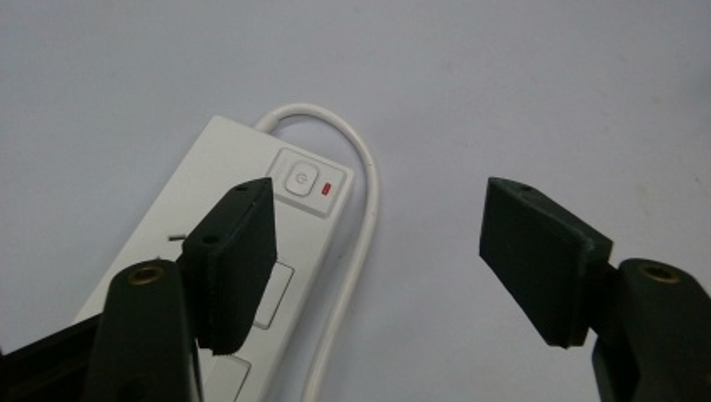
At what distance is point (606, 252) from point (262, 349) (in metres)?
0.134

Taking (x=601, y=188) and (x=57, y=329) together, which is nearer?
(x=57, y=329)

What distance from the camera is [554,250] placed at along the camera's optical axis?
0.260 ft

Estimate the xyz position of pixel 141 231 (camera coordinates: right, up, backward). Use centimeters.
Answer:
(-10.0, -1.4, -16.9)

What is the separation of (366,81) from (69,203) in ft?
0.617

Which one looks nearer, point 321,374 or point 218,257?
point 218,257

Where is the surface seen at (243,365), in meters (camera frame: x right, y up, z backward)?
(-0.047, -0.069, -0.152)

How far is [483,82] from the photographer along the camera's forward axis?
0.850 ft

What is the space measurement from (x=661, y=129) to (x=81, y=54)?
1.323 ft

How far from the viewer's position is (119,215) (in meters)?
0.194

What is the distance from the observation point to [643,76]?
0.286 m

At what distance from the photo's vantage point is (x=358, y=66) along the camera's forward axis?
25.1 cm

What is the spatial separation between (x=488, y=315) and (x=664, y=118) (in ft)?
0.712

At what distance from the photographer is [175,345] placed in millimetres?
55

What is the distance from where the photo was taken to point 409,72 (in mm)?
254

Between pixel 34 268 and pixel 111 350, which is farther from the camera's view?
pixel 34 268

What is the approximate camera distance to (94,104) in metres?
0.216

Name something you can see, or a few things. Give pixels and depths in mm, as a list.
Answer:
- white power strip [294, 238]: 175 mm
